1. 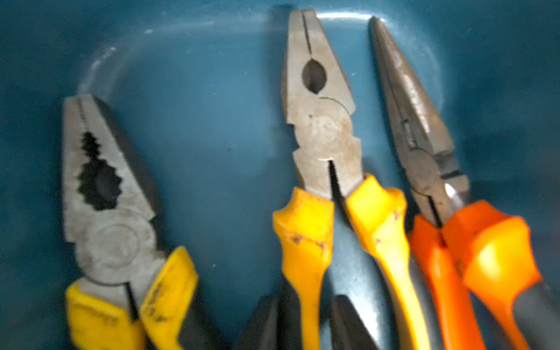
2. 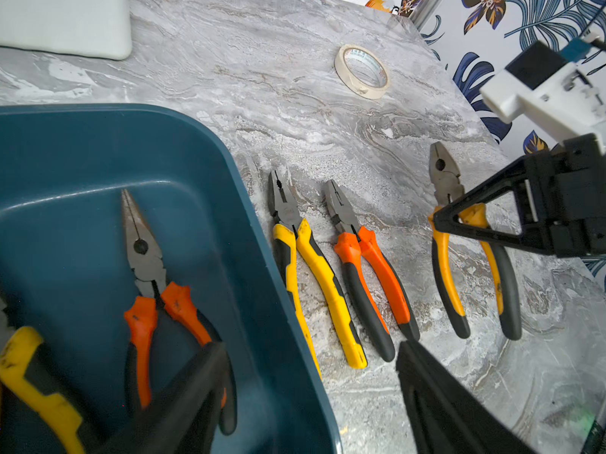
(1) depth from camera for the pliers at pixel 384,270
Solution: 9.5 inches.
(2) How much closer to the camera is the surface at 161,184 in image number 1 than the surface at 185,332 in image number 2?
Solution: 3.2 inches.
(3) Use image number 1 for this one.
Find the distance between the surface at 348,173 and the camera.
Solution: 3.2 inches.
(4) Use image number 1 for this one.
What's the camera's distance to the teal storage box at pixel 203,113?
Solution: 3.7 inches.
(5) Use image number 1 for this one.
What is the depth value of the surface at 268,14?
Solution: 3.6 inches.
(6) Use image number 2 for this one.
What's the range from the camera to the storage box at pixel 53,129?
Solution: 5.7 inches.
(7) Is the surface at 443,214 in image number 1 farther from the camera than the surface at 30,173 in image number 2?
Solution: No.
